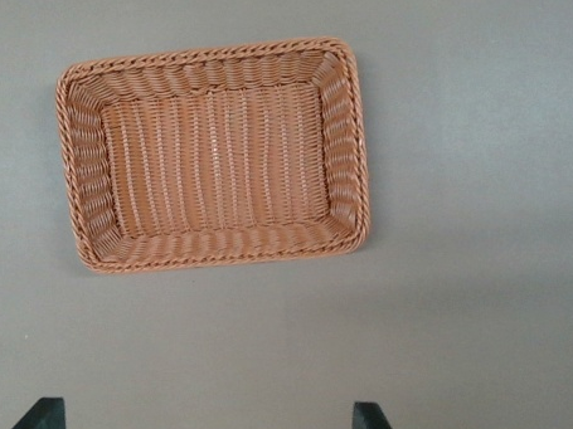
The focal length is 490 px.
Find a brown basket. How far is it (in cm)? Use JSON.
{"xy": [215, 156], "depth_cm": 61.5}
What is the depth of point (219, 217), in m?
0.624
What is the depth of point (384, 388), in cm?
64.7
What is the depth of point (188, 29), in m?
0.603
